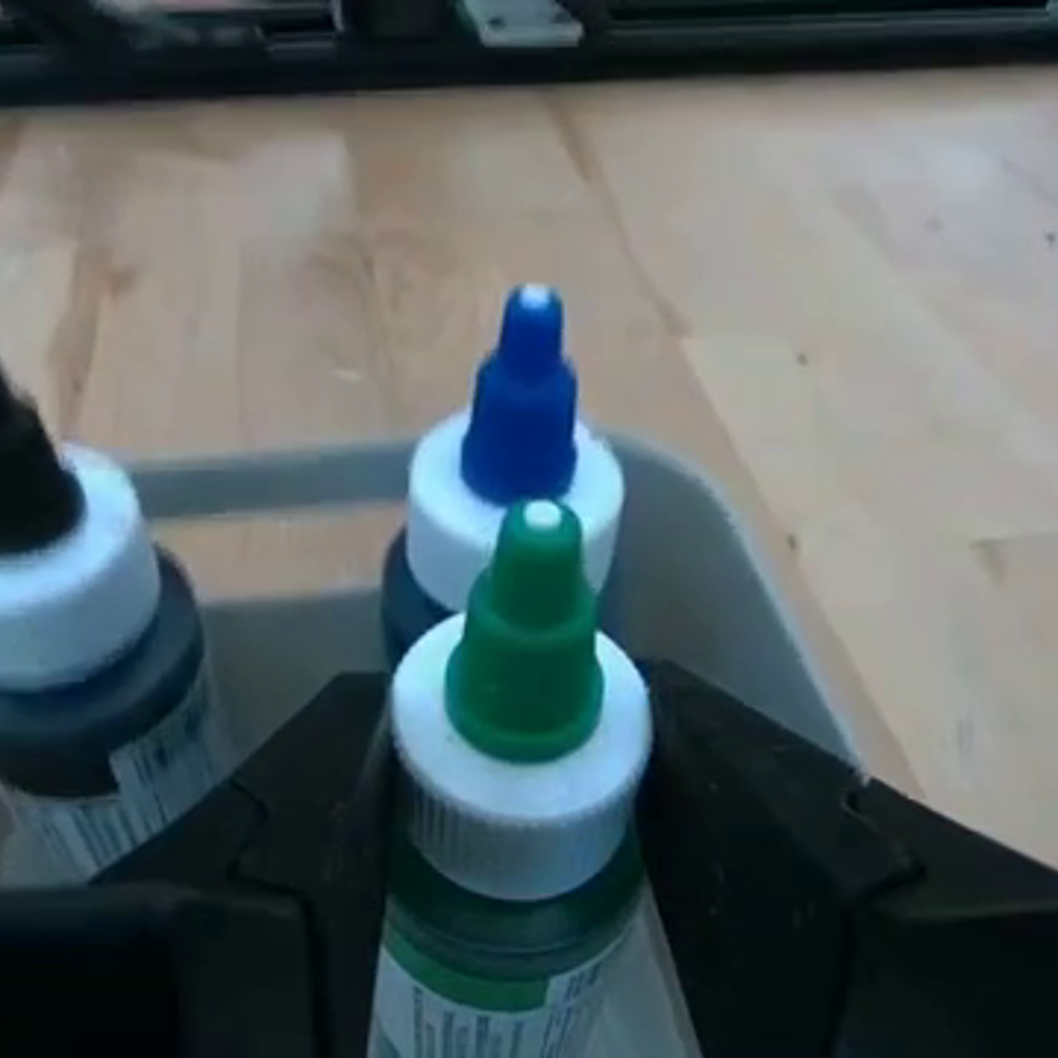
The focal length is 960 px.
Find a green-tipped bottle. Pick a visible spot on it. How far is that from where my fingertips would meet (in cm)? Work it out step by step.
Where the fingertips would meet: at (511, 696), depth ≈ 10.9 cm
Green-tipped bottle: at (518, 739), depth ≈ 8.8 cm
Ahead = object depth − fingertip depth = 8.8 − 10.9 = -2.1 cm
Right of the fingertips ≈ -0.1 cm
Down from the fingertips ≈ 0.0 cm
Total distance = √(ahead² + right² + down²) = √((-2.1)² + (-0.1)² + 0.0²) = 2.1 cm
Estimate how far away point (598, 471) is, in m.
0.116
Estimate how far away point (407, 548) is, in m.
0.125
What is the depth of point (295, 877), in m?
0.061
